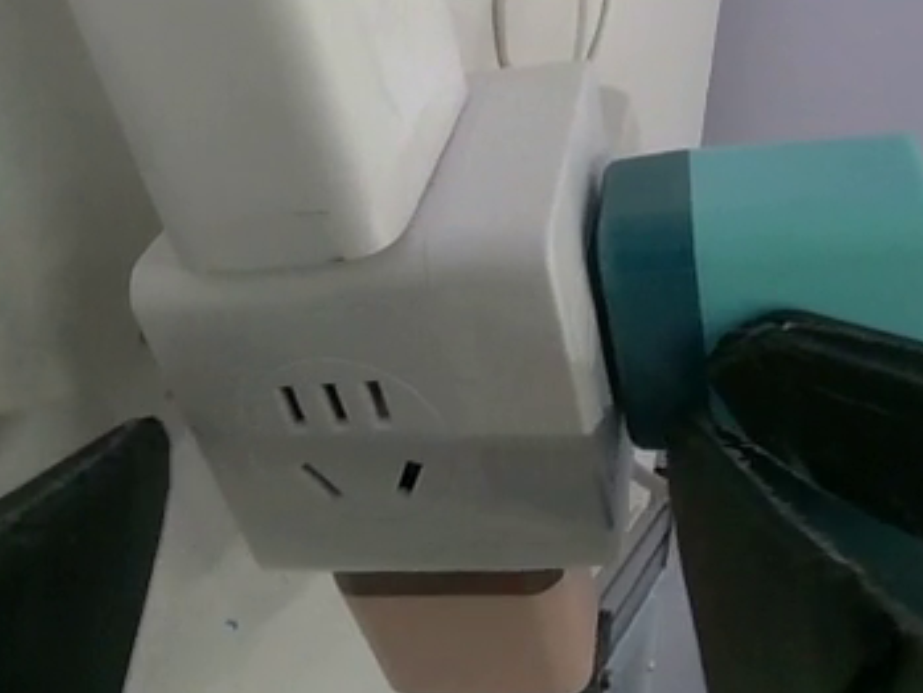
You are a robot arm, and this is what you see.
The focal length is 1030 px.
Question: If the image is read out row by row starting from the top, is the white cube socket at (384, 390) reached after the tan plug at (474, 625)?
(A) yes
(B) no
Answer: B

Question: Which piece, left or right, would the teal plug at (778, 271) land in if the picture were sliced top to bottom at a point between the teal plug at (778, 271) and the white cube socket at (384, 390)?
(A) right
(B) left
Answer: A

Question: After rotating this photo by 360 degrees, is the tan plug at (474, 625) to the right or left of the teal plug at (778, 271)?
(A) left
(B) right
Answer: A

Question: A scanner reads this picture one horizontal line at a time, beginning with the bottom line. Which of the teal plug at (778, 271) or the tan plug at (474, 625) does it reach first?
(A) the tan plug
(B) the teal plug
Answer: A

